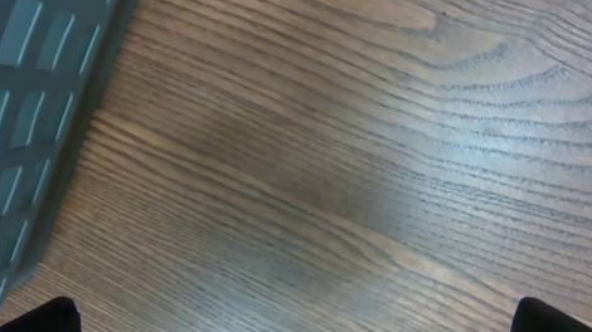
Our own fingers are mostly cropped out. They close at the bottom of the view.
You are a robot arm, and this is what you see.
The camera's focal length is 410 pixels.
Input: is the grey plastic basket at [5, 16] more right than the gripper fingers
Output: nope
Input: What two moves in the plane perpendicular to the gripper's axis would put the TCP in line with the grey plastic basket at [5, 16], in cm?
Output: Move the gripper 9.9cm to the left and 6.0cm up.
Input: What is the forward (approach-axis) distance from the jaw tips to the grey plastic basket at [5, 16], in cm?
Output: The grey plastic basket at [5, 16] is 8.1cm ahead.
